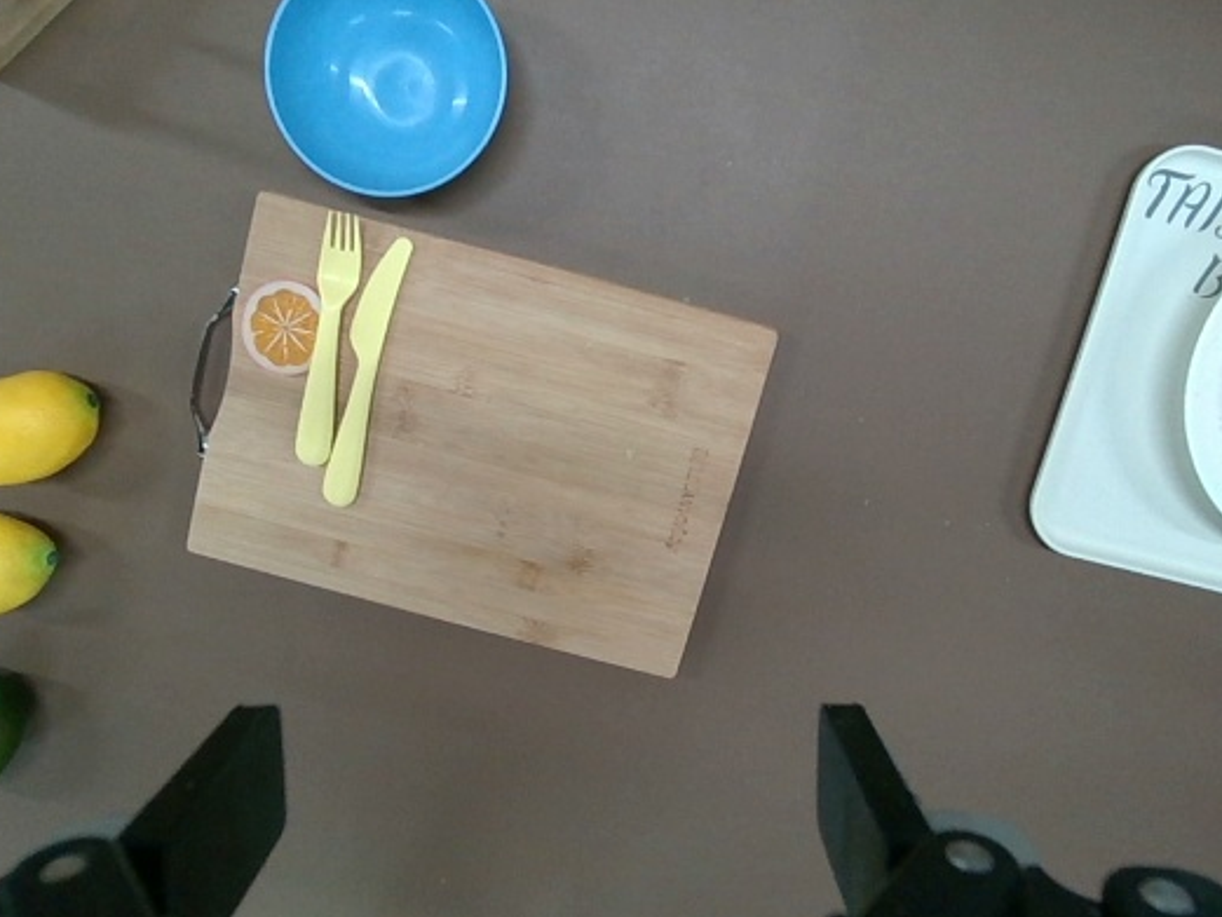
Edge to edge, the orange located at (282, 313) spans 4.7 cm.
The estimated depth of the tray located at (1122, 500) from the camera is 58.1 cm.
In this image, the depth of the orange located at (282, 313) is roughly 55.7 cm.
